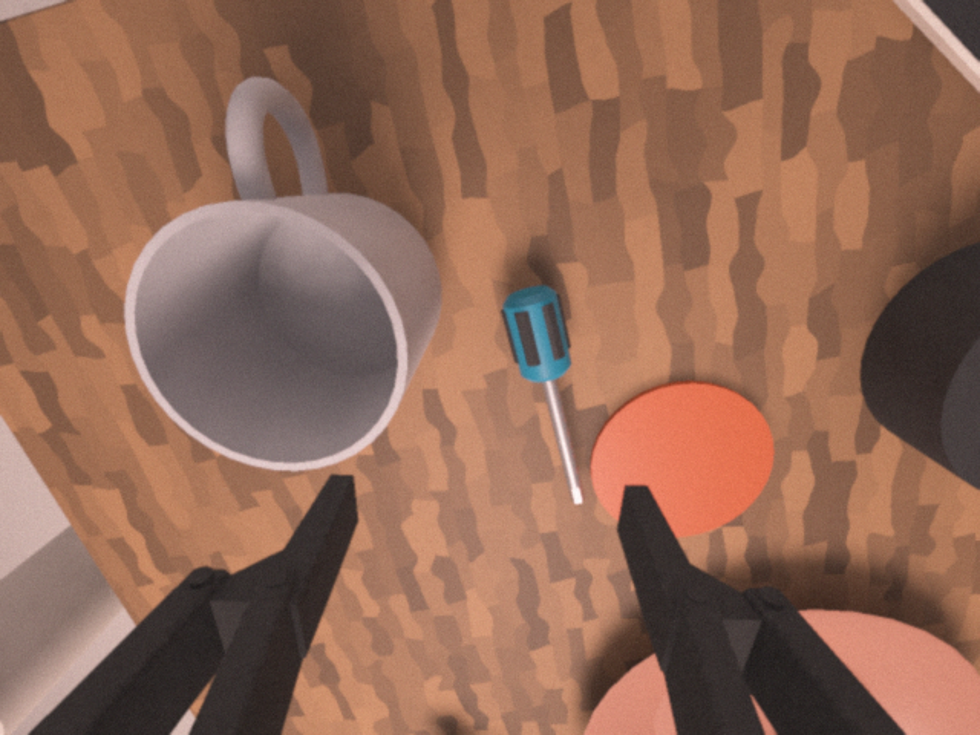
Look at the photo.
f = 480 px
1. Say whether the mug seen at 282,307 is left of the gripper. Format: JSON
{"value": true}
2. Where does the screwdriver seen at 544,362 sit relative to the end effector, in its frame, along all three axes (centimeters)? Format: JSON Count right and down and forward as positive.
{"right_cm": 2.3, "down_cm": -0.4, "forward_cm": 8.8}
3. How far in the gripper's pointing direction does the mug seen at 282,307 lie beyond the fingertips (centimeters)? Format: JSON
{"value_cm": 11.3}
